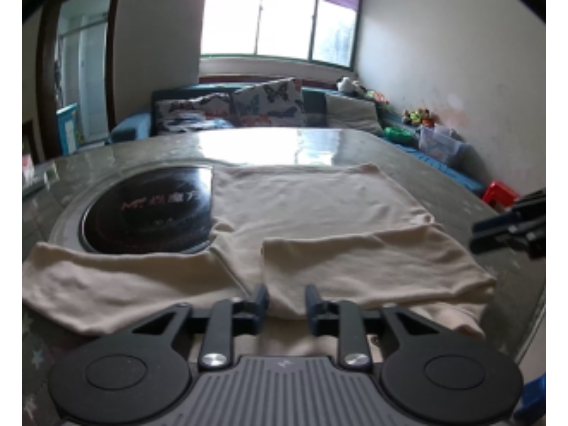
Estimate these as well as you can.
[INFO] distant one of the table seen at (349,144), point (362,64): point (362,64)
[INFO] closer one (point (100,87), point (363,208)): point (363,208)
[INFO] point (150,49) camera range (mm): 1355
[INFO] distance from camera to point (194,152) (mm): 430
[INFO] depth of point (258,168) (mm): 374
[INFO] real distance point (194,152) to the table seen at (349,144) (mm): 370
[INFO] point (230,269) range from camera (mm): 185
